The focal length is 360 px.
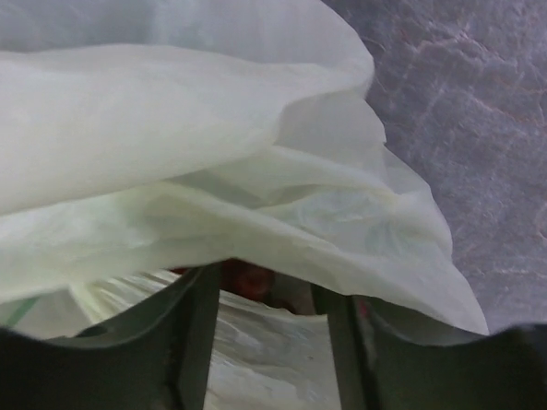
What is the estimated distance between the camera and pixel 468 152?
0.197 m

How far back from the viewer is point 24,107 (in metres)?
0.117

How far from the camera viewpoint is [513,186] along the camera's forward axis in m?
0.213

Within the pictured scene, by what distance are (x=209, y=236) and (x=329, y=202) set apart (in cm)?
4.9

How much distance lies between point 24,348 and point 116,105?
3.72 inches

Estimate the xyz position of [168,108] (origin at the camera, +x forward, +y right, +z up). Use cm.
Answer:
(11.9, -3.4, 3.2)

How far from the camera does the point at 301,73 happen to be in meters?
0.145

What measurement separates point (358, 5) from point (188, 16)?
0.235 feet

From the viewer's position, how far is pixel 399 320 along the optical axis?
0.080 meters

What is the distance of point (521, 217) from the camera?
22.6 cm

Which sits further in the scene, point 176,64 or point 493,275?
point 493,275

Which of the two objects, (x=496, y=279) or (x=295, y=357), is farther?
(x=496, y=279)

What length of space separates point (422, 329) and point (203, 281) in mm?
67

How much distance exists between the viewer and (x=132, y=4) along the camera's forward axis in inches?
5.58

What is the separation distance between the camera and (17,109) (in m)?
0.117

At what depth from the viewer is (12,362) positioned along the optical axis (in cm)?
3.6

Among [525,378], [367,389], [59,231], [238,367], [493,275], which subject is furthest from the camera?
[493,275]

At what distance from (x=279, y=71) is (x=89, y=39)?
77mm

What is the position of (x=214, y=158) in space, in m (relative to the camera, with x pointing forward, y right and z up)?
(0.127, -0.021, 0.016)

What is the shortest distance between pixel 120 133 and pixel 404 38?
13.0 centimetres

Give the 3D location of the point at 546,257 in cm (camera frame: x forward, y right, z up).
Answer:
(24.7, 19.1, -3.7)

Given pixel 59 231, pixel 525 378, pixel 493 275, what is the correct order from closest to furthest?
pixel 525 378 < pixel 59 231 < pixel 493 275
